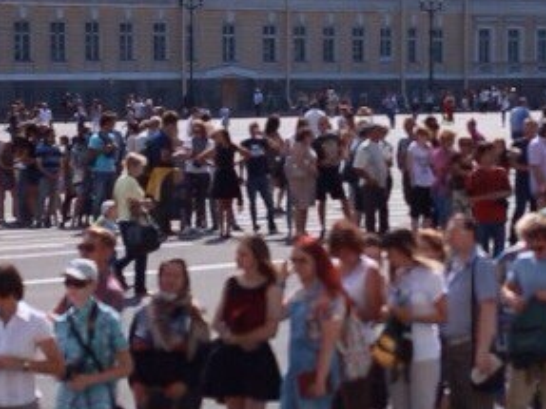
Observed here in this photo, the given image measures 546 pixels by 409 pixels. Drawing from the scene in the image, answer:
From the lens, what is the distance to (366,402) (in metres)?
13.7

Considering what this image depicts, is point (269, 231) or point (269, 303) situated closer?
point (269, 303)

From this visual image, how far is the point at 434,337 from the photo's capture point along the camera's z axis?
13.6m

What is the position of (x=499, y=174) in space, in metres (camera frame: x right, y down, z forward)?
(2.25, -0.30, 23.89)

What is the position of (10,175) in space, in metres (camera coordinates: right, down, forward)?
(-3.90, -0.42, 35.45)

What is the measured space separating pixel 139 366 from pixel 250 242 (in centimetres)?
90

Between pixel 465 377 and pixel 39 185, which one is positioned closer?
pixel 465 377

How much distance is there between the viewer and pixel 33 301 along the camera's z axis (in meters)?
23.8

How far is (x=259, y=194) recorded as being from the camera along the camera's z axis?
34.2 m

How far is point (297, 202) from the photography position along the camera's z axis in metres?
29.7

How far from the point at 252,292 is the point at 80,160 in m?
20.8

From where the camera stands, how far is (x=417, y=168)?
28581 millimetres

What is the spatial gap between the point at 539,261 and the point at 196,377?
2305 millimetres

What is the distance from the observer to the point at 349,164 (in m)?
30.1

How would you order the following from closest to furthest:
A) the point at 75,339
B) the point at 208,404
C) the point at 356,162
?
the point at 75,339
the point at 208,404
the point at 356,162

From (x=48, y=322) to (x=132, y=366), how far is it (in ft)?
2.17

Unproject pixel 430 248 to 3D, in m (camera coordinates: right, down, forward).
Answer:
(0.92, 0.25, 13.96)

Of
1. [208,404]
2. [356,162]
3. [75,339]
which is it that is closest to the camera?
[75,339]

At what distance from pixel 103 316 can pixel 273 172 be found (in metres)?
21.0

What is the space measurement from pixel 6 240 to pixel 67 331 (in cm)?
2041

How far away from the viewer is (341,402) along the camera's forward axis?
13.7m

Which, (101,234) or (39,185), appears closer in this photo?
(101,234)

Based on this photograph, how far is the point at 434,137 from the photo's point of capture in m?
29.2
